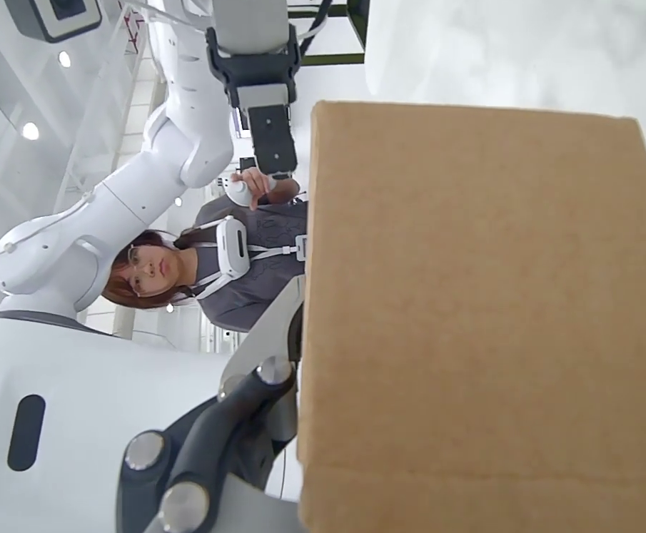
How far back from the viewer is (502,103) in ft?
0.79

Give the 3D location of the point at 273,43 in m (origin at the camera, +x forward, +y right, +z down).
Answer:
(0.179, -0.027, -0.117)

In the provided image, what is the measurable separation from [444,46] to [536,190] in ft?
1.01

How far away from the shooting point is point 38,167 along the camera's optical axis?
14.812ft

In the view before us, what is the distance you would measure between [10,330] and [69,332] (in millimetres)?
57

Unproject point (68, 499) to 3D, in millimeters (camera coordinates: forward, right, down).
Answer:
(307, -249, 227)

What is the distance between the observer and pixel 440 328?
61 mm

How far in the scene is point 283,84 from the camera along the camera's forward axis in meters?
0.18

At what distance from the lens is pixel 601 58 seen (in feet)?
0.52

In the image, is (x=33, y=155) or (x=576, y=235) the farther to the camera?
(x=33, y=155)

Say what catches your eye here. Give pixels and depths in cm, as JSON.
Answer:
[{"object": "brown carton", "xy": [494, 354], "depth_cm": 5.8}, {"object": "white table", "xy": [558, 4], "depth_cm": 17.8}]

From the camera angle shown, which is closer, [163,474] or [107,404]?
[163,474]

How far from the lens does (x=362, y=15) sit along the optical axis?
1.03 m

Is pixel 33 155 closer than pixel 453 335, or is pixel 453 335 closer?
pixel 453 335

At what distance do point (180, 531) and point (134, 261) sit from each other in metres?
0.96

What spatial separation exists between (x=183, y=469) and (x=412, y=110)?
9.0 centimetres

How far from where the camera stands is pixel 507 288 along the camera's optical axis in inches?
2.50

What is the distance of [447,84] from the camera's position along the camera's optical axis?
12.32 inches
